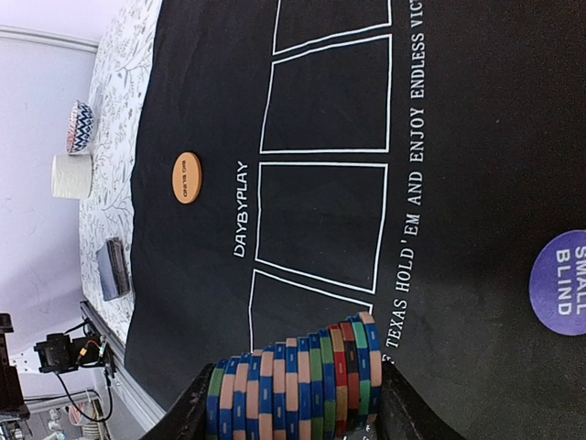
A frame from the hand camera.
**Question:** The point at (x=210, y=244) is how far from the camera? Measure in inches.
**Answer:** 10.3 inches

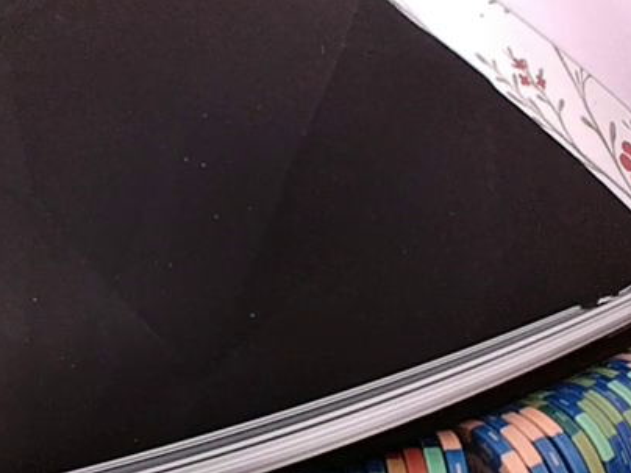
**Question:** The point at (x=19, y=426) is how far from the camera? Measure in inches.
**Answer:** 3.9 inches

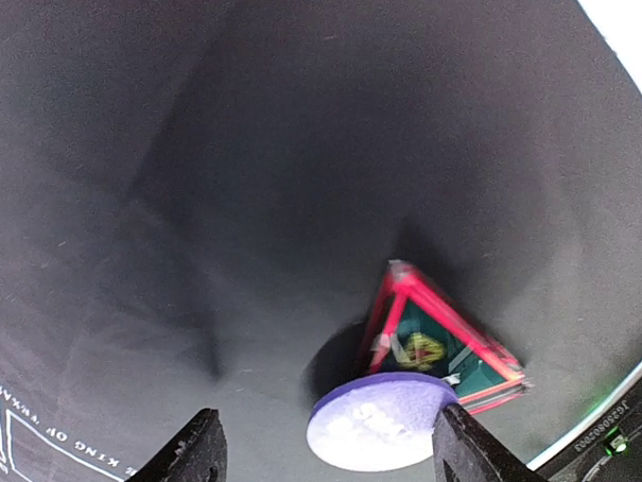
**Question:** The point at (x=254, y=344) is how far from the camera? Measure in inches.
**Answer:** 3.7 inches

